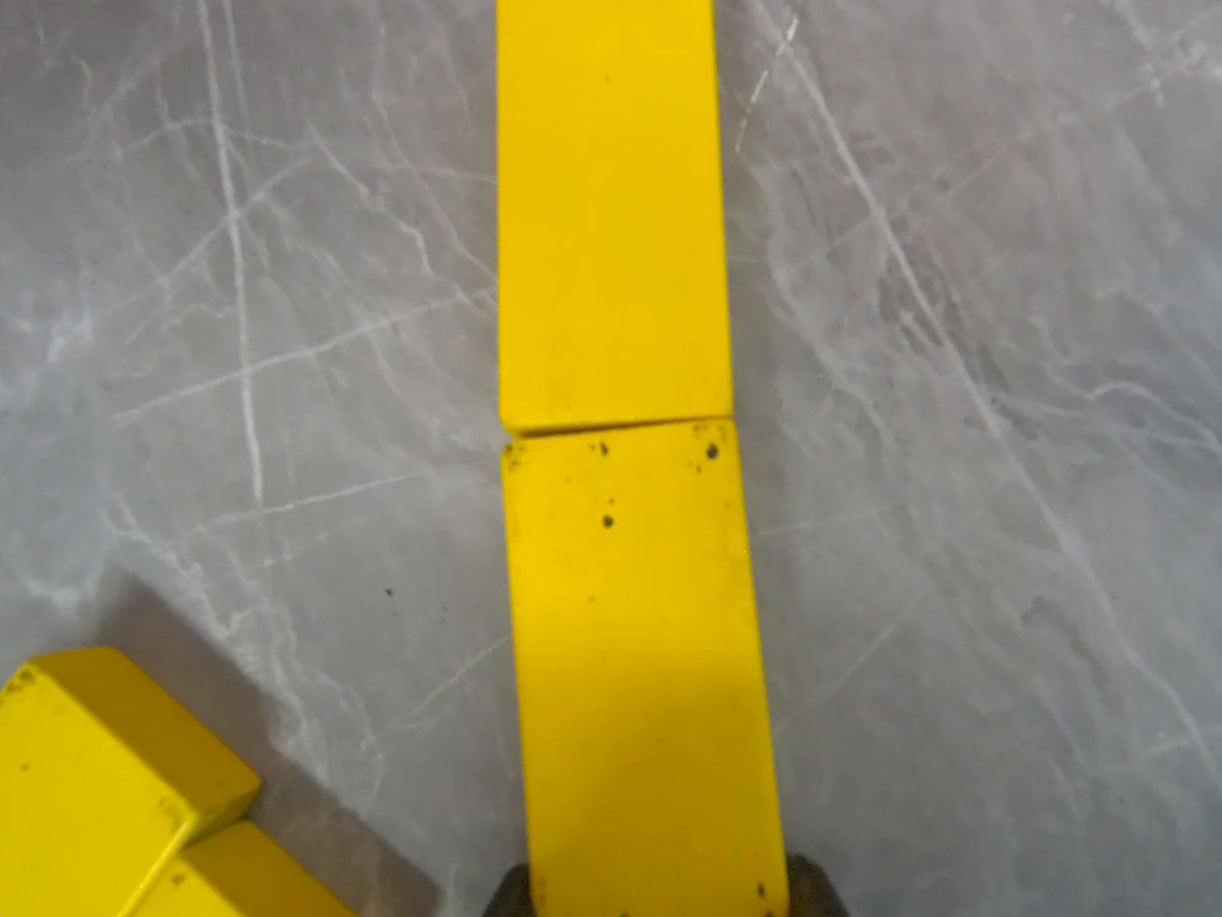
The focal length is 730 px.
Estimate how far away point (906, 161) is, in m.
0.113
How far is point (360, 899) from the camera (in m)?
0.101
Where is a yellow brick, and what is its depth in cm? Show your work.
Pixel: (643, 714)
Opposite edges: (520, 716), (763, 690)
Size in pixels = √((763 − 520)² + (716 − 690)²) = 244 px
True size ≈ 3.1 cm
Depth = focal length × true size ÷ size in pixels = 730 × 3.1 ÷ 244 = 9.3 cm
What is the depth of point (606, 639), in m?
0.093
